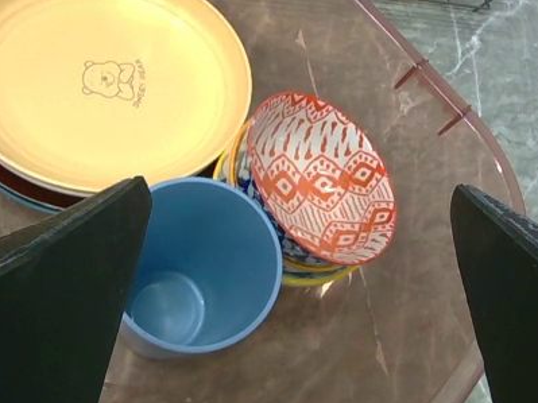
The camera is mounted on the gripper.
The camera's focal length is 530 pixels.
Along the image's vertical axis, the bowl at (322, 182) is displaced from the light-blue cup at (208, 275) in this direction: up.
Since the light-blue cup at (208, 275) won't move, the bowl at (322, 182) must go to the left in the image to meet it.
